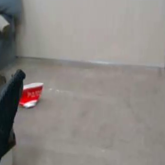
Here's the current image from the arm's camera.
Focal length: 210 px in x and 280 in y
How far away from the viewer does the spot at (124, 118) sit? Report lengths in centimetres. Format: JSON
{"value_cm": 101.7}
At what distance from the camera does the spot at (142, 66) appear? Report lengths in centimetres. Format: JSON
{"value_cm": 156.7}
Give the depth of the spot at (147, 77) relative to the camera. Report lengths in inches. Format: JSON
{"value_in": 55.3}
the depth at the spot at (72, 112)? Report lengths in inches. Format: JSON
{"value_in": 42.5}
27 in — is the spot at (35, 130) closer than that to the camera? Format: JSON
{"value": false}
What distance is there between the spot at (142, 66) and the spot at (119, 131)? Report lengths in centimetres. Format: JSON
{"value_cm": 73.4}
